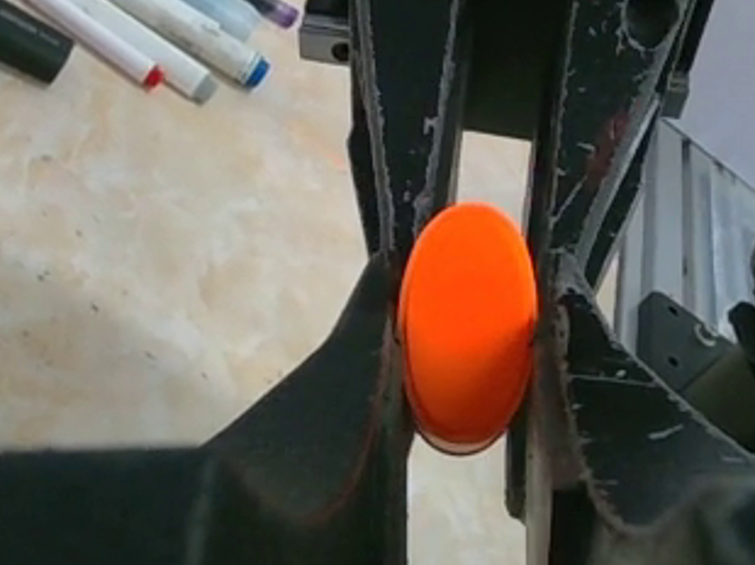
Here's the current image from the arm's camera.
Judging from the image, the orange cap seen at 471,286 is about 2.7 centimeters long.
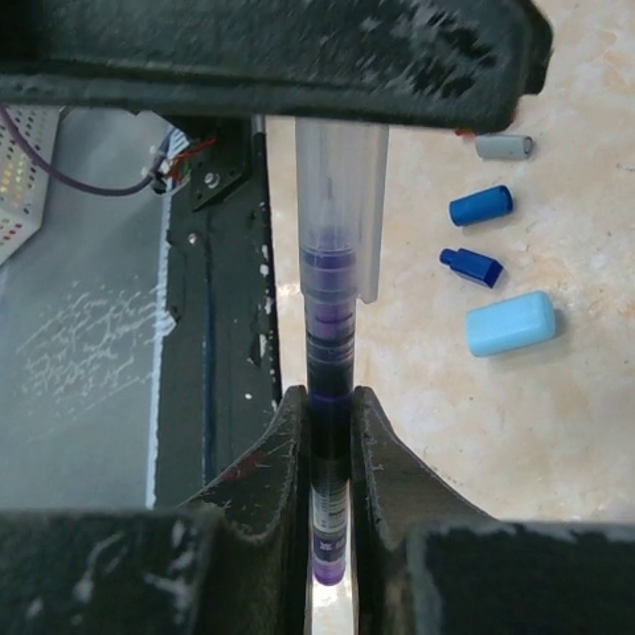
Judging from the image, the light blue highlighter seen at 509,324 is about 4.1 centimeters long.
